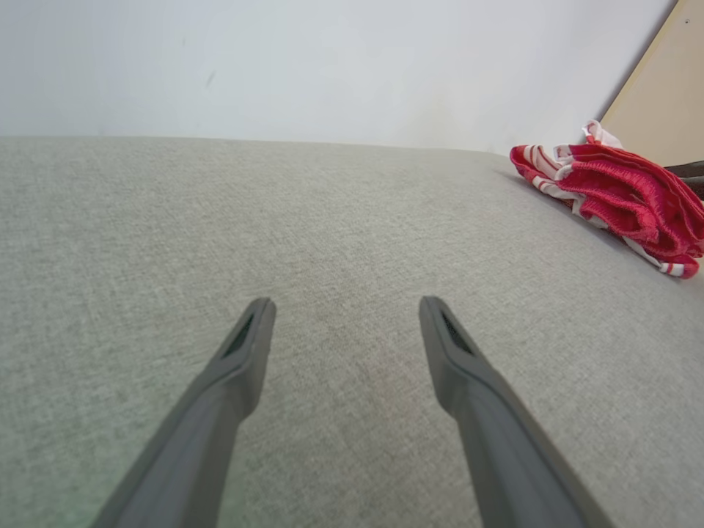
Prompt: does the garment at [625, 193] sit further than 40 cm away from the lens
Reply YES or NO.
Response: NO

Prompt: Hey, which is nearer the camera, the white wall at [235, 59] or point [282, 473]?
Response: Point [282, 473] is the nearer one.

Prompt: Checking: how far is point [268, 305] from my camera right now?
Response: The depth is 9.7 cm.

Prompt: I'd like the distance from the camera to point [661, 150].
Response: Close to 106.5 cm.

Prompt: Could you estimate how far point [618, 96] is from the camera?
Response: It's roughly 112.2 cm from the lens.

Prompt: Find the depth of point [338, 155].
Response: It's 28.1 cm away.

